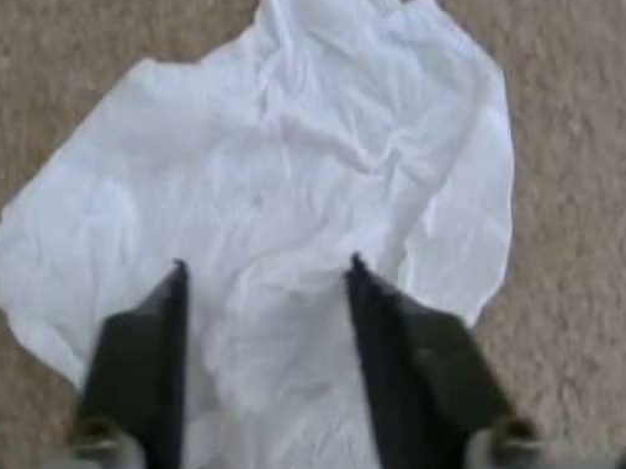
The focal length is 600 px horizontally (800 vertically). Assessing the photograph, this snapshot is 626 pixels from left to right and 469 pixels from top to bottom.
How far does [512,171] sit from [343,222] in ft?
0.16

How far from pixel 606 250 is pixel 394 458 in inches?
4.03

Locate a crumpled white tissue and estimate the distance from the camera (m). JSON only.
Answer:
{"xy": [319, 120], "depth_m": 0.152}

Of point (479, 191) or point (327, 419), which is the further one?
point (479, 191)

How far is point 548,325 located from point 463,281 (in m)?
0.03

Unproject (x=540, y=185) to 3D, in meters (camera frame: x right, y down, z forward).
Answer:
(0.061, -0.009, 0.178)

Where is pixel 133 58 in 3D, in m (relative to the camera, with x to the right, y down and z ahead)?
(-0.045, -0.033, 0.150)

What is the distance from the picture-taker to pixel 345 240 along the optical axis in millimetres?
148

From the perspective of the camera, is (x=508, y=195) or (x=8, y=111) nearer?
(x=8, y=111)

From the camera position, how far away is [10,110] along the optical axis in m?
0.14

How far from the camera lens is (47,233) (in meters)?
0.13

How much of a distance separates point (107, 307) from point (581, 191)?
0.13 metres

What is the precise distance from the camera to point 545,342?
17.0cm

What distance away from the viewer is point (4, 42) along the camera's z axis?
0.14m

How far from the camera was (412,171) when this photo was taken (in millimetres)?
157

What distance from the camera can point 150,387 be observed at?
3.42 inches

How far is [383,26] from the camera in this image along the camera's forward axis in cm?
16.2
